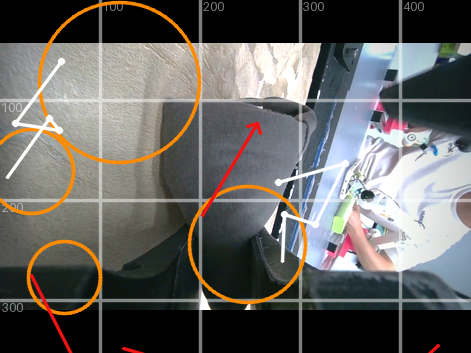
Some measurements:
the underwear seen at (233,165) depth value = 0.098m
